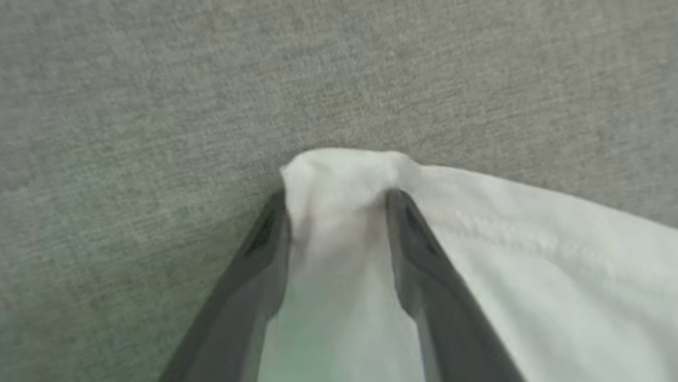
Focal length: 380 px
From the camera's viewpoint, the farther of the point at (174, 295) and the point at (625, 258) is the point at (625, 258).
Between the point at (522, 117) and the point at (643, 379), the one lying at greater depth is the point at (643, 379).
The distance from the camera to the point at (231, 120) is 0.079 meters.
